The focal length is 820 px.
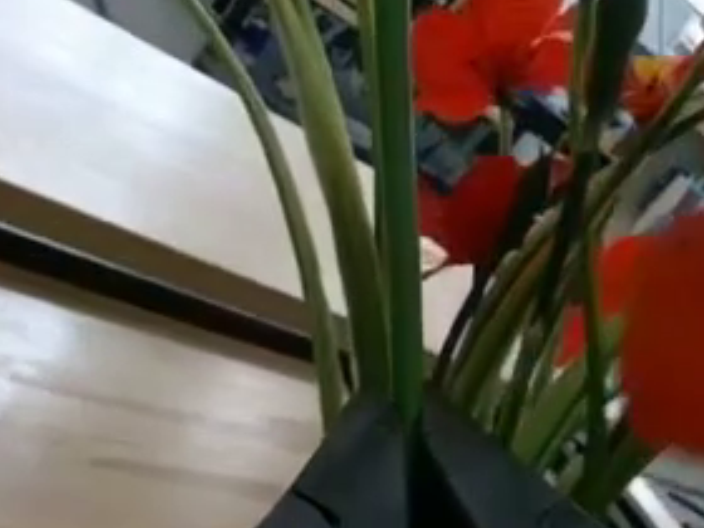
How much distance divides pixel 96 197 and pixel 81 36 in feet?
0.453

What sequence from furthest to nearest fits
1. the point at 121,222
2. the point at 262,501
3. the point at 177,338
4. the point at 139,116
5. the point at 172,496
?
the point at 177,338
the point at 262,501
the point at 172,496
the point at 139,116
the point at 121,222

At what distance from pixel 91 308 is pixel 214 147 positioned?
0.178 m

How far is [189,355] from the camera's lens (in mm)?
493

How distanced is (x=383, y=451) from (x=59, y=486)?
0.972 ft

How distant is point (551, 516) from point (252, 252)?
210 millimetres

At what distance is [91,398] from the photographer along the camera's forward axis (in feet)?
1.321

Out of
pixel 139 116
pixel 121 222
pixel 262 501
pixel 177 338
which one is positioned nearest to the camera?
pixel 121 222

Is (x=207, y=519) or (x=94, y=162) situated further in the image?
(x=207, y=519)

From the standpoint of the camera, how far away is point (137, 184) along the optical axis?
10.12 inches

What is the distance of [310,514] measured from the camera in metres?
0.070

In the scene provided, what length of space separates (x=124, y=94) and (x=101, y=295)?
0.651ft

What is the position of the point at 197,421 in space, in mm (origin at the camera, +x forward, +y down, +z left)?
(445, 87, 86)

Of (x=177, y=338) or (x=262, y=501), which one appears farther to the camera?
(x=177, y=338)

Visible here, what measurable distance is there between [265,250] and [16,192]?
94 millimetres

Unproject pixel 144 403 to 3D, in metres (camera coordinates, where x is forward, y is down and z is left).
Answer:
(0.428, 0.074, 0.110)

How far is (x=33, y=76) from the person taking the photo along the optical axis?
0.271m

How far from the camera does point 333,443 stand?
87mm

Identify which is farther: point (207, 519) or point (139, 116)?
point (207, 519)

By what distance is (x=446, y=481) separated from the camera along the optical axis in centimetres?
7.9

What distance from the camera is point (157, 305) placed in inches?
20.13

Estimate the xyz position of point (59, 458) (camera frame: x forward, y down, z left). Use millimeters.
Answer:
(355, 87, 130)

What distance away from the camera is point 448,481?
0.258 ft
